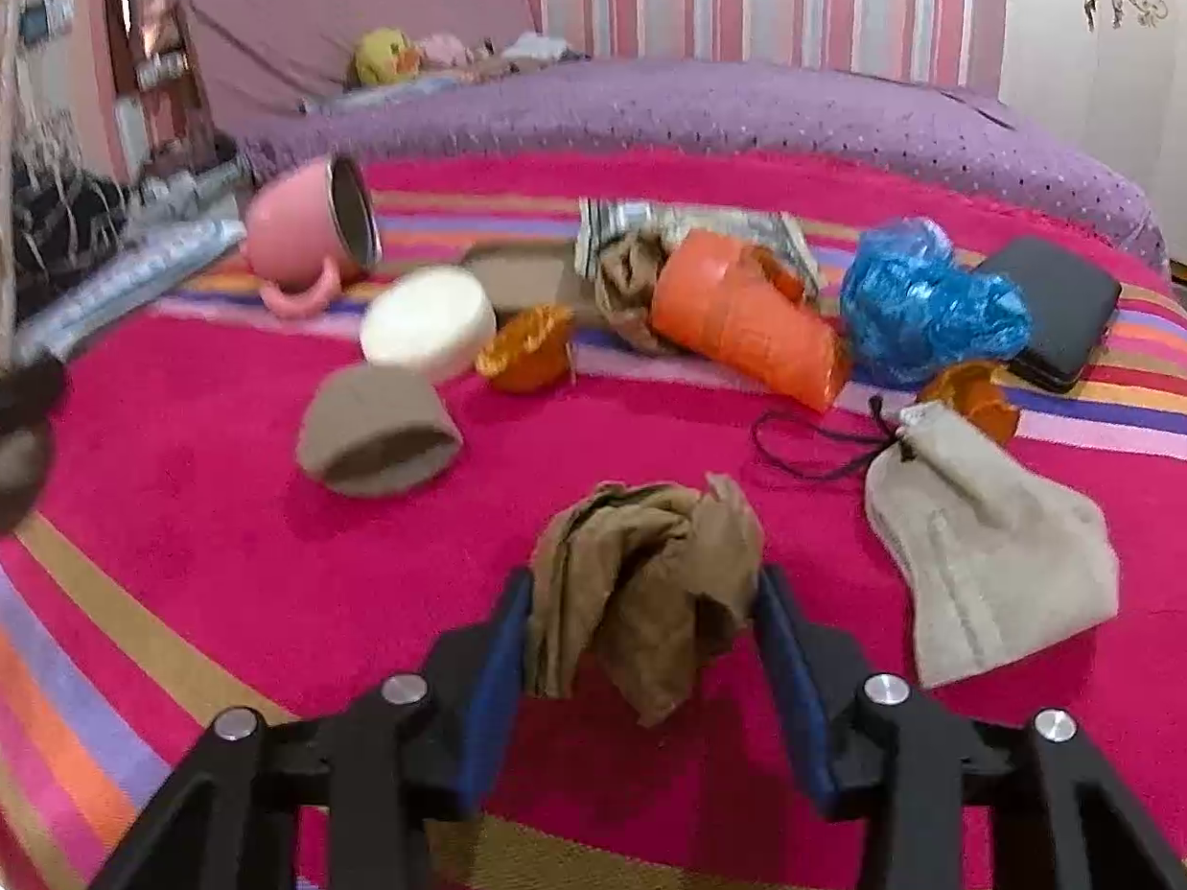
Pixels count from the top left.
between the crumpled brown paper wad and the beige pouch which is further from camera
beige pouch
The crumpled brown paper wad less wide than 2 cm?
No.
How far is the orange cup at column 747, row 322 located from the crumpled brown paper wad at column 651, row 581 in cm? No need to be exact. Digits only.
12
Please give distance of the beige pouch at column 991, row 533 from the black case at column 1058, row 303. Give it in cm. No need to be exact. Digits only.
19
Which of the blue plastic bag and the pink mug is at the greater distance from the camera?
pink mug
